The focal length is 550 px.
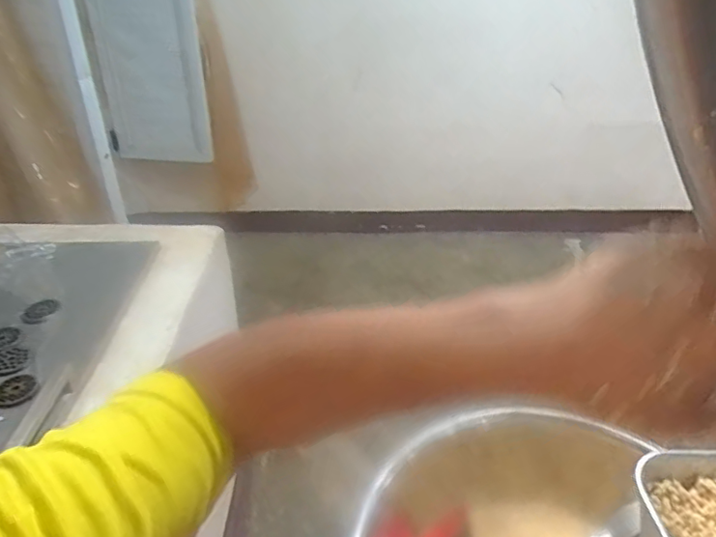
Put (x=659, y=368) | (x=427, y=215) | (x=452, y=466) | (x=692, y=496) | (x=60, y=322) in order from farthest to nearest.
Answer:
1. (x=427, y=215)
2. (x=60, y=322)
3. (x=452, y=466)
4. (x=692, y=496)
5. (x=659, y=368)

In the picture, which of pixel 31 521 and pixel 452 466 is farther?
pixel 452 466

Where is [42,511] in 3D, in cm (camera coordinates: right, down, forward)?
(-13.6, 10.5, 23.3)

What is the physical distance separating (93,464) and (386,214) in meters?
2.598

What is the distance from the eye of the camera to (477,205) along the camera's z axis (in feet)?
8.843

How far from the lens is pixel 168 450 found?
11.21 inches

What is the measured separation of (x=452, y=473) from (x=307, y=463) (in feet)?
2.858

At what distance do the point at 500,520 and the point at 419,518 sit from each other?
0.425 feet

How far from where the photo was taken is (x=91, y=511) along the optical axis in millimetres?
241

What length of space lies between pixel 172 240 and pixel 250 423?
1067 mm

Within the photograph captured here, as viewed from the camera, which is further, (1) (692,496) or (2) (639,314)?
(1) (692,496)

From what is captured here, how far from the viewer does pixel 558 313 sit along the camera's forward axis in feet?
0.881

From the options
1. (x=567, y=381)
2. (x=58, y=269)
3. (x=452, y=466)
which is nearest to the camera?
(x=567, y=381)

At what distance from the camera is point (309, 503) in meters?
1.569

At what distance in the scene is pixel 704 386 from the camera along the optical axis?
22.4 cm

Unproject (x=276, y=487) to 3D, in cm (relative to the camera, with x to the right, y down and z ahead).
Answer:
(-24.2, 65.2, 162.4)

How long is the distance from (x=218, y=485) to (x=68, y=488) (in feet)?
0.318

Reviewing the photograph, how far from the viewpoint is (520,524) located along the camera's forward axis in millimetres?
817

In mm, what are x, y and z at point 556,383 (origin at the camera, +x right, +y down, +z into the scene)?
(95, 55, 264)

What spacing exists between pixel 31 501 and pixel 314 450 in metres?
1.519

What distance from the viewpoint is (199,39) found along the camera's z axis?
2.164 m

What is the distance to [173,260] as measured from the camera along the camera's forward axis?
1298 millimetres

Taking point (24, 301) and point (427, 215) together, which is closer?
point (24, 301)
